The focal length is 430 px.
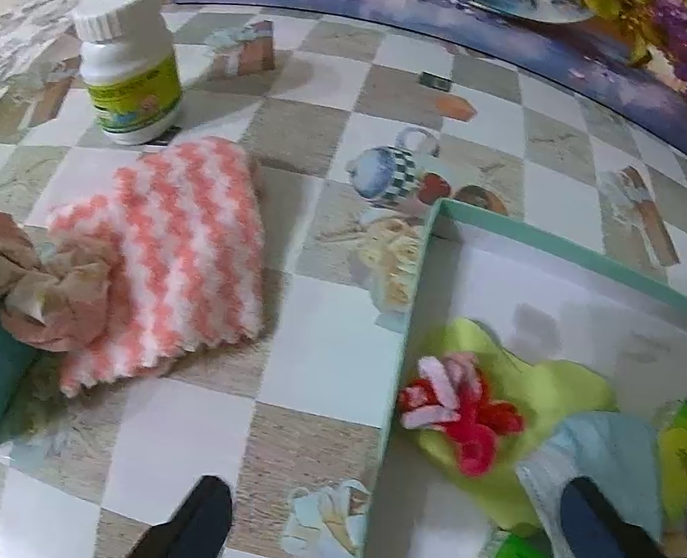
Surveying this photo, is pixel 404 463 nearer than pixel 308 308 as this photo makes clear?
Yes

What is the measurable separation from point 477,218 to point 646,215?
177 millimetres

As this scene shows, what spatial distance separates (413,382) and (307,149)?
0.537 ft

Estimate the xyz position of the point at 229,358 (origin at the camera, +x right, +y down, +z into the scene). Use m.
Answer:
(-0.054, 0.035, 0.194)

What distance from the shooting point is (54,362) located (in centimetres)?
18.4

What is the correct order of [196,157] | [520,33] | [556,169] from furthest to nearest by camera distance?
[520,33] > [556,169] > [196,157]

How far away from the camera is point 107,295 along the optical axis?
182 mm

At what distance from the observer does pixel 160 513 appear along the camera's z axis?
0.156 metres

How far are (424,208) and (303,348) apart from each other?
0.109 meters

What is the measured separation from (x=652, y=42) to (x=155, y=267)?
0.448 meters

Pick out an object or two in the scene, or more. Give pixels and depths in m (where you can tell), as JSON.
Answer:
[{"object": "red-pink hair tie", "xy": [455, 407]}, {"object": "blue face mask", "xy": [613, 463], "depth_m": 0.141}, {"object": "beige scrunchie", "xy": [38, 288], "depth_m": 0.148}, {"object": "pink-white striped cloth", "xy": [178, 253], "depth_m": 0.193}, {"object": "yellow-green cloth", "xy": [508, 386], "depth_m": 0.189}, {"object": "white pill bottle", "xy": [129, 71], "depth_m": 0.206}]

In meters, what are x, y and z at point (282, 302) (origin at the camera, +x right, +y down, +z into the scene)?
(-0.030, 0.011, 0.211)

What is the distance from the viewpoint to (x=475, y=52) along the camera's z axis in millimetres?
355

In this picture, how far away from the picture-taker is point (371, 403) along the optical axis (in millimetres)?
190

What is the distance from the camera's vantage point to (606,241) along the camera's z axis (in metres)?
0.256

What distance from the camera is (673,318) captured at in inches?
8.83

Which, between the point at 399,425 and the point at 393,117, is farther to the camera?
the point at 393,117

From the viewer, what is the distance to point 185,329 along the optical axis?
172mm
